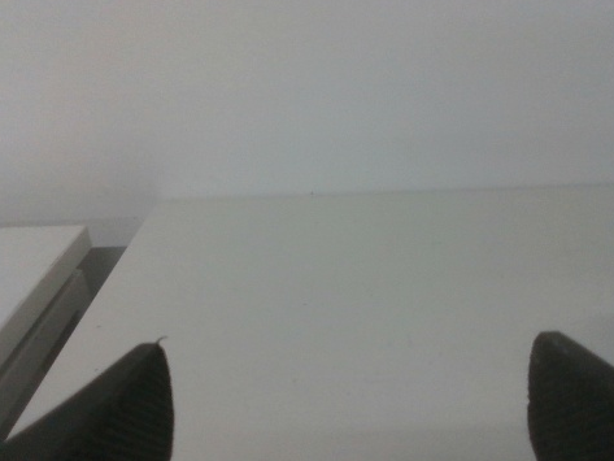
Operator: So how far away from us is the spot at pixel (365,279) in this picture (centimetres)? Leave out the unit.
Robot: 48.4
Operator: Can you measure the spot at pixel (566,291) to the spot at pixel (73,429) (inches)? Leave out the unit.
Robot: 17.1
